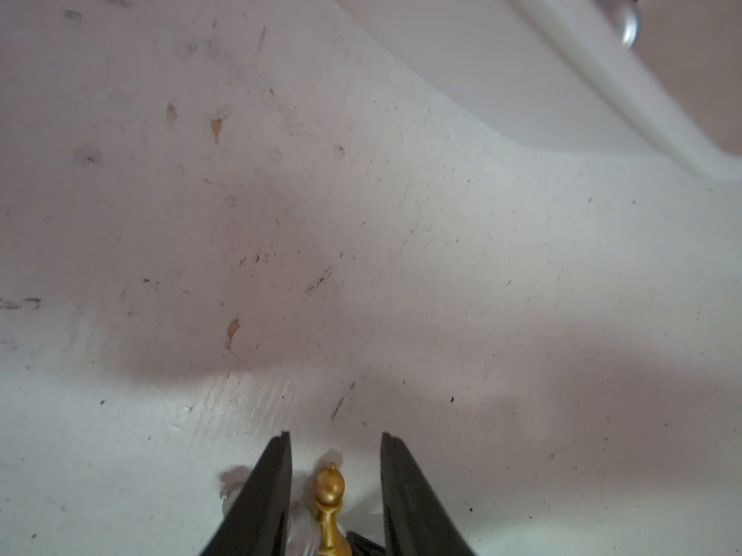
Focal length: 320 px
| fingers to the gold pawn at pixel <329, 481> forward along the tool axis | 2.4 cm |
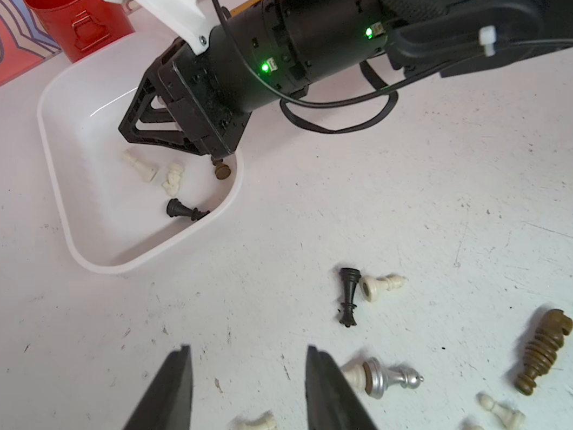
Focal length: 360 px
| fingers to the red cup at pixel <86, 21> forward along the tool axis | 36.0 cm |
